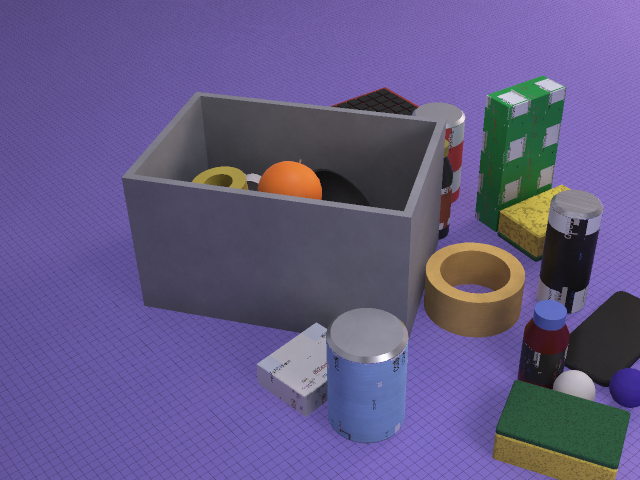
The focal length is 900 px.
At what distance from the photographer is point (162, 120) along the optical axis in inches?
54.21

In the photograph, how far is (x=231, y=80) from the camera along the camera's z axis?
1485 millimetres

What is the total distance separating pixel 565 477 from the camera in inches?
31.41

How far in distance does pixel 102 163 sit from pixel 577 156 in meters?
0.67

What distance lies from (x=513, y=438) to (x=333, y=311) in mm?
236

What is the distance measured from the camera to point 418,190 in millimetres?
885

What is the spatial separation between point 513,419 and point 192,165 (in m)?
0.49

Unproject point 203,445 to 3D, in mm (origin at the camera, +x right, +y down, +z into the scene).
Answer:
(-110, 194, 847)

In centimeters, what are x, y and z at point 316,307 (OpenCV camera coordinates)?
(-0.4, 7.1, 94.6)

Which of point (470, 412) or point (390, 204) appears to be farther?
point (390, 204)

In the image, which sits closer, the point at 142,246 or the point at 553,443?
the point at 553,443

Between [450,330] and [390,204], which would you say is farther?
[390,204]

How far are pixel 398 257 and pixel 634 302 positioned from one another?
0.971 ft

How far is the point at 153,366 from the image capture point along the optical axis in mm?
936

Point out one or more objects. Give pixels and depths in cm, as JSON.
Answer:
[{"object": "sponge", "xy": [560, 434], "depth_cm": 79.5}, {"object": "phone", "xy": [607, 339], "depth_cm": 94.2}]

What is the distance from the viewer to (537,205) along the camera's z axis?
1.10 metres

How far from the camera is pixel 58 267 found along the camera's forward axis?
1079 millimetres

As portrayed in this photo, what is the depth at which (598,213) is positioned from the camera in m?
0.91
